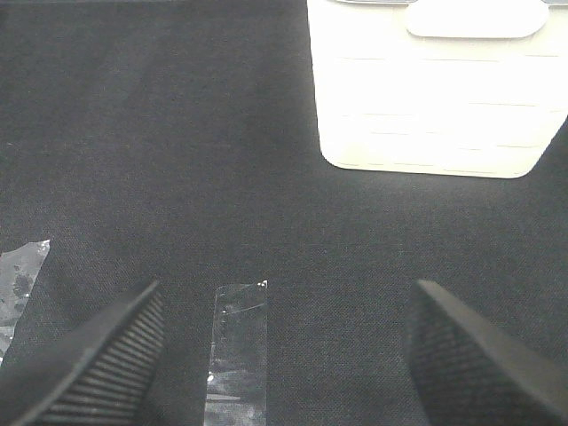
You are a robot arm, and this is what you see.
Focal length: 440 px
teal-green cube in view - N
the white bin at [430, 98] depth estimate - 39.3 centimetres
the spot at pixel [406, 191] depth (from camera) - 46.1 centimetres
real distance the spot at pixel [333, 224] to the spot at pixel [501, 324] - 16.7 centimetres
